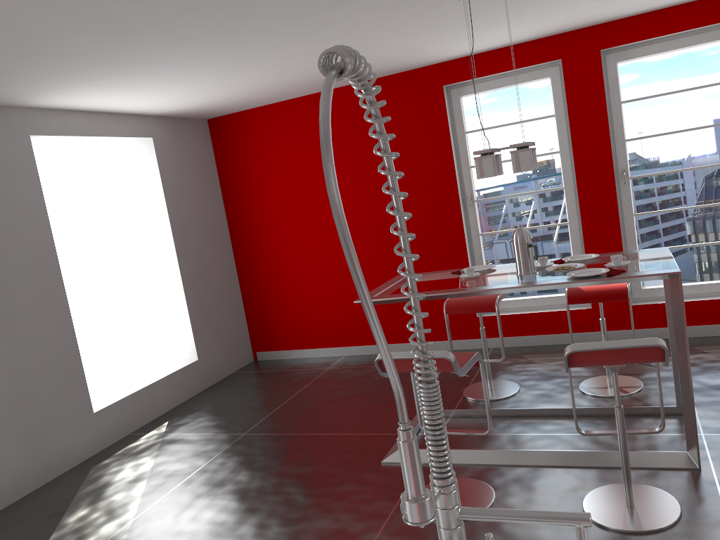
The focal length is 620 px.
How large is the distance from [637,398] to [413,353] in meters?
3.67

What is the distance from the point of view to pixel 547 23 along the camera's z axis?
4611 mm

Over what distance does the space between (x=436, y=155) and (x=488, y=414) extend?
302 cm

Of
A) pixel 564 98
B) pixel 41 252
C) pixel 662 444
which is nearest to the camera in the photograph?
pixel 662 444

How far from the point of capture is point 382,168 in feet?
19.2

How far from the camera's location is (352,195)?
5999 millimetres

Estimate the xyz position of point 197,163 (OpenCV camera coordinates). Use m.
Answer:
(-1.62, -1.06, 6.22)

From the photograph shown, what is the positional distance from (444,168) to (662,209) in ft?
6.05

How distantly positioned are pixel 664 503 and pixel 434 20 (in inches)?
119

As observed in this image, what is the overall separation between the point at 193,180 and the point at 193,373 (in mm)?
1875

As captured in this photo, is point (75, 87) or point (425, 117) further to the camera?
point (425, 117)

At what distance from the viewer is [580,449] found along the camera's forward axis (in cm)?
349

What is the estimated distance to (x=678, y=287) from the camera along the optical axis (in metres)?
2.97

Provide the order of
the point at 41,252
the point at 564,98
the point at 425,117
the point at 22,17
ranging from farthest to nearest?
1. the point at 425,117
2. the point at 564,98
3. the point at 41,252
4. the point at 22,17

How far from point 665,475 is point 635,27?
347 cm

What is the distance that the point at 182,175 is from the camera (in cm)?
600

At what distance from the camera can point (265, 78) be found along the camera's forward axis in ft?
16.0

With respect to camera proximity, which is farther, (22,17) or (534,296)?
(534,296)

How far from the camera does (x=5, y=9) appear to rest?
258 centimetres

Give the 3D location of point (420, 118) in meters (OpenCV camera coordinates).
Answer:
(0.54, -1.37, 5.62)

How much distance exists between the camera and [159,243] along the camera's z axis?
19.2 ft

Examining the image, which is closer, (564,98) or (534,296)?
(564,98)

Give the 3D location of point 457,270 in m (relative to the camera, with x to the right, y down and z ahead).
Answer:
(0.64, 0.00, 4.12)
